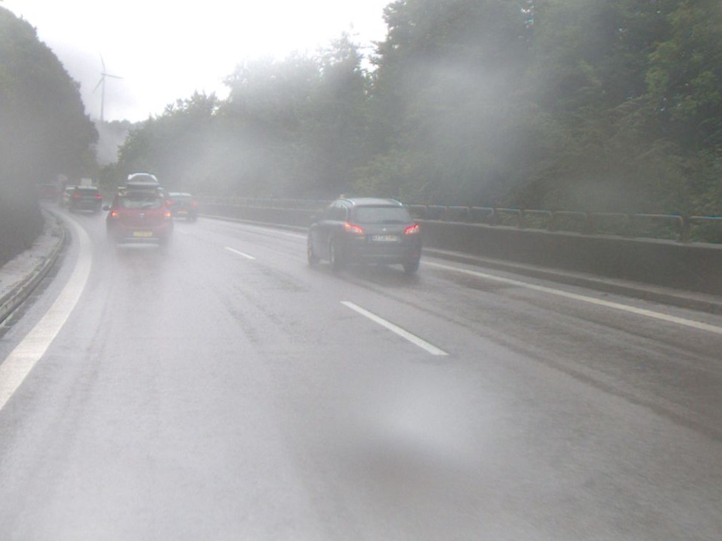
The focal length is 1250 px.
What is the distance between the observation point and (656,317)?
17.0m

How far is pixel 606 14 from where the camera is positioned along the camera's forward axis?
170 ft

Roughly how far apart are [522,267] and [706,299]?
795cm

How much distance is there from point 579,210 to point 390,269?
59.9ft

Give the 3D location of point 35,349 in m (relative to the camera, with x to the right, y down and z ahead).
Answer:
(-3.19, 0.75, 12.08)

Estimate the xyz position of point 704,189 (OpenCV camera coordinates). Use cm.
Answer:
(1042, -241, 3942)

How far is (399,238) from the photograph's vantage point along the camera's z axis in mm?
24240

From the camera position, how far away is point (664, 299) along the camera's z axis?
1940 centimetres

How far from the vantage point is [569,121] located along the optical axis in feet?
168

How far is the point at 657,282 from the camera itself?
2128 centimetres

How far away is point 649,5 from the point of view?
53.4m

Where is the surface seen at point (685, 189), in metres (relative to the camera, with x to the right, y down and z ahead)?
(9.61, -2.34, 38.40)

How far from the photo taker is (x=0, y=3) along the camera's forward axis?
24.7m

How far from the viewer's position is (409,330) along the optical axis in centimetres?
1461
